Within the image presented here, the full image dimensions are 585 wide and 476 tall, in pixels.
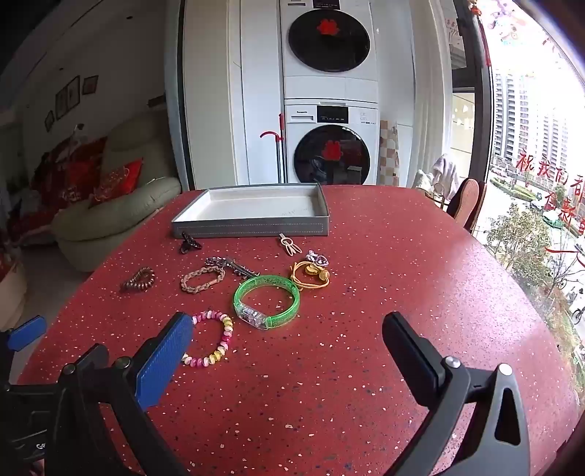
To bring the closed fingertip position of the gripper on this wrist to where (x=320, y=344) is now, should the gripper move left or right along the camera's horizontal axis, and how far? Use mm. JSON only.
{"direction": "right", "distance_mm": 32}

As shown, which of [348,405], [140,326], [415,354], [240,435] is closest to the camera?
[415,354]

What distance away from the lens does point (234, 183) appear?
119.1cm

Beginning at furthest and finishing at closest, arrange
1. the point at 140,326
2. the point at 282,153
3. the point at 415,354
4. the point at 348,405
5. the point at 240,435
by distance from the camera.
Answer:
the point at 282,153, the point at 140,326, the point at 348,405, the point at 240,435, the point at 415,354

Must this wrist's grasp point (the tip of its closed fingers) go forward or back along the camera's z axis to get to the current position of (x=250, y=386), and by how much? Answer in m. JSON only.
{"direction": "forward", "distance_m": 0.039}

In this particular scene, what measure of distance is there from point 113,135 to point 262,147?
4.347ft

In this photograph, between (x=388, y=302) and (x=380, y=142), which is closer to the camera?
(x=388, y=302)

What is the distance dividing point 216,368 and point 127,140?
74.38 inches

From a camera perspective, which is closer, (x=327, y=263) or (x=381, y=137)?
(x=327, y=263)

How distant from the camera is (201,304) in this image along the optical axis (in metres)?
0.255

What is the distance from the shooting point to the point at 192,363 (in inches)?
7.14

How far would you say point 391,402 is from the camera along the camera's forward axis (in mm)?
143

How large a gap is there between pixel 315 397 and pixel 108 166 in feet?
6.628

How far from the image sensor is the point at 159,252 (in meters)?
0.365

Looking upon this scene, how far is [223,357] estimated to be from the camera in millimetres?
194

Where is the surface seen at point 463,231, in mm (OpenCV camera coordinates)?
(385, -40, 377)

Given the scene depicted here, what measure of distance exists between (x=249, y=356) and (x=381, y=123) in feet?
5.067

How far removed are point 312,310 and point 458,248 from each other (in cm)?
31.0

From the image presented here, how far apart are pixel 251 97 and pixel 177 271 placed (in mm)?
1315

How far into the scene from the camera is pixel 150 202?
3.000 ft

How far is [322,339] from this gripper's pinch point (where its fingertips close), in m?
0.102

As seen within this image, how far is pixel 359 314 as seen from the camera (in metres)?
0.234

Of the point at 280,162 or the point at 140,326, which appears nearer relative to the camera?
the point at 140,326

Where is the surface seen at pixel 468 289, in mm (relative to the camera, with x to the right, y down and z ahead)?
(262, 56, 242)

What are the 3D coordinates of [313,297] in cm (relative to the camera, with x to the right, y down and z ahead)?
(3.1, 5.6, 26.1)

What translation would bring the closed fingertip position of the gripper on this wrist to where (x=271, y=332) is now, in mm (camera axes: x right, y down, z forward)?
(-16, 48, 90)

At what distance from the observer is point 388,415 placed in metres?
0.133
